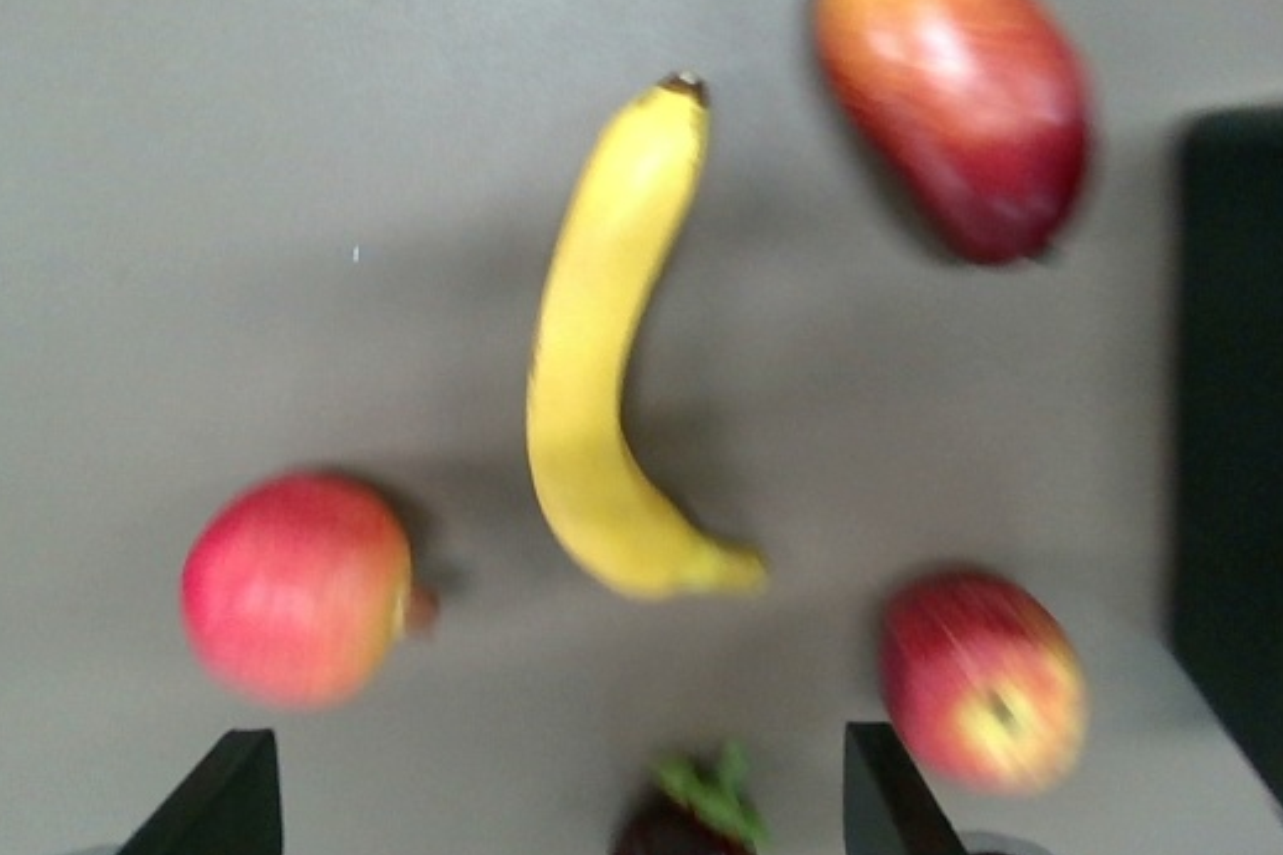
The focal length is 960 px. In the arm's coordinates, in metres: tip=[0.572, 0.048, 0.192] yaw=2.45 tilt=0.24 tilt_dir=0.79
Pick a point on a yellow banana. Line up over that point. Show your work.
Yellow banana: pixel (616, 525)
Spot straight below the gripper: (606, 411)
Error right in the picture ≈ 0.003 m
Error up in the picture ≈ -0.043 m
Picture right, in the arm's axes = (cos(yaw), sin(yaw)) = (cos(2.45), sin(2.45)) = (-0.770, 0.638)
Picture up, in the arm's axes = (-sin(yaw), cos(yaw)) = (-0.638, -0.770)
Move = error right × picture right + error up × picture up = 0.003 × (-0.770, 0.638) + (-0.043) × (-0.638, -0.770) = (0.025, 0.035) m
New position = tip + move = (0.572, 0.048) + (0.025, 0.035) = (0.597, 0.083) m
Distance to move = √(0.025² + 0.035²) = 0.043 m
Lined up before the move (within 0.02 m)? 0.043 ≥ 0.02, so no
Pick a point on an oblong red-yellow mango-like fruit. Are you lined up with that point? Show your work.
Oblong red-yellow mango-like fruit: pixel (952, 67)
Spot straight below the gripper: (606, 411)
Error right in the picture ≈ 0.103 m
Error up in the picture ≈ 0.108 m
Picture right, in the arm's axes = (cos(yaw), sin(yaw)) = (cos(2.45), sin(2.45)) = (-0.770, 0.638)
Picture up, in the arm's axes = (-sin(yaw), cos(yaw)) = (-0.638, -0.770)
Move = error right × picture right + error up × picture up = 0.103 × (-0.770, 0.638) + 0.108 × (-0.638, -0.770) = (-0.148, -0.017) m
New position = tip + move = (0.572, 0.048) + (-0.148, -0.017) = (0.424, 0.031) m
Distance to move = √((-0.148)² + (-0.017)²) = 0.149 m
Lined up (within 0.02 m)? 0.149 ≥ 0.02, so no
